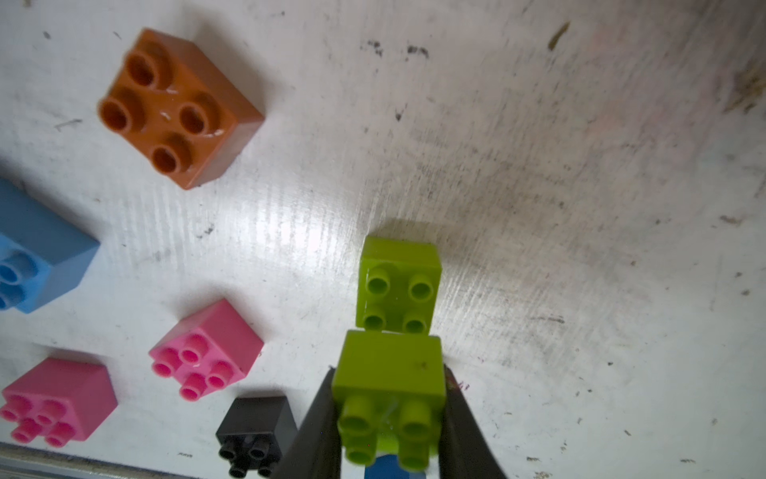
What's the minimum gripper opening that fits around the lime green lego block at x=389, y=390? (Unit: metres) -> 0.032
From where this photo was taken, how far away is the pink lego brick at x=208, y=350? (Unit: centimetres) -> 11.8
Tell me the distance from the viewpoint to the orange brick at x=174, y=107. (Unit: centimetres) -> 8.3
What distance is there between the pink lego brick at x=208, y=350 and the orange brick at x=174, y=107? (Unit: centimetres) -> 9.2
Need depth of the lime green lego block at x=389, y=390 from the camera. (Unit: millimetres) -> 76
